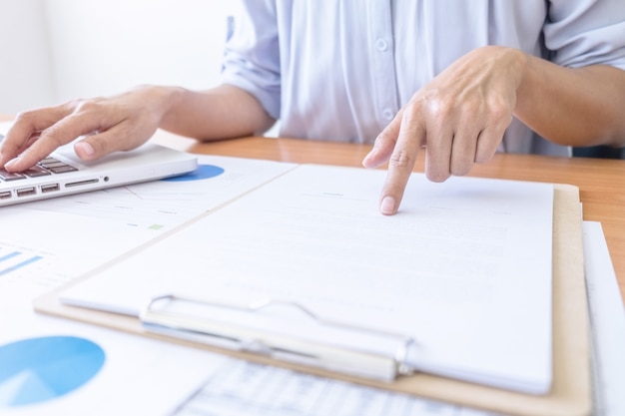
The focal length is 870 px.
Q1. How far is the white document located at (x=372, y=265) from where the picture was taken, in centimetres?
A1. ~40.0 cm.

